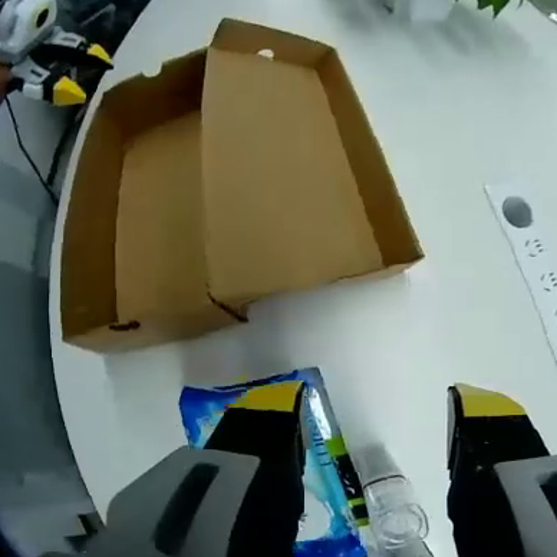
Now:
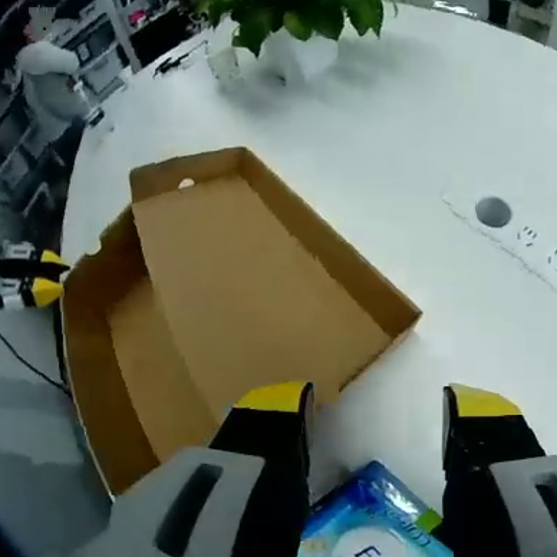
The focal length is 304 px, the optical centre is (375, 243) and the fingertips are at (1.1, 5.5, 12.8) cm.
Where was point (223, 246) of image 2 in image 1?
[279, 121]
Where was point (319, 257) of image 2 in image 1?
[356, 174]
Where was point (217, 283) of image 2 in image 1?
[260, 149]
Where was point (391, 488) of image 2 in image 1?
[317, 399]
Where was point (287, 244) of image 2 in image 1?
[335, 150]
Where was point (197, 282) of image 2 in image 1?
[243, 140]
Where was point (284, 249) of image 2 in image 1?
[331, 153]
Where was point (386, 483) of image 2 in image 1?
[315, 393]
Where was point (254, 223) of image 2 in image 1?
[314, 116]
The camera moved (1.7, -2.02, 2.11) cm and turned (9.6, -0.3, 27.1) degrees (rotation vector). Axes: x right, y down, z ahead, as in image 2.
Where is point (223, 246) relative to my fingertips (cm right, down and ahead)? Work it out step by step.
Same point in image 1: (279, 121)
Lens distortion: large, but it mostly cancels out here
With the camera's turn undone = (279, 121) rotated by (-9.6, 0.3, -27.1) degrees = (253, 229)
Shift in x = 253 − 223 = 30 px
Pixels from centre = 253 − 375 = -122 px
Depth = (focal length × move right − pixels from centre × move ahead) ÷ shift = (304 × 1.7 − (-122) × 2.11) ÷ 30 = (516.8 − (-257.42)) ÷ 30 = 774.22 ÷ 30 = 25.8 cm
Right of the camera ≈ -14.2 cm
Down from the camera ≈ 0.2 cm
Offset = (right, down, depth) − fingertips = (-14.2, 0.2, 25.8) − (1.1, 5.5, 12.8) = (-15.3, -5.3, 13.0) cm
Between the fingers? no
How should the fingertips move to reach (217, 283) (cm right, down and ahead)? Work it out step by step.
Same point in image 1: (260, 149)
Lens distortion: too large to triangulate
Depth by eye ≈ 22.7 cm
Right of the camera ≈ -13.1 cm
Down from the camera ≈ 3.3 cm
Offset = (right, down, depth) − fingertips = (-13.1, 3.3, 22.7) − (1.1, 5.5, 12.8) = (-14.2, -2.2, 9.9) cm
Between the fingers? no
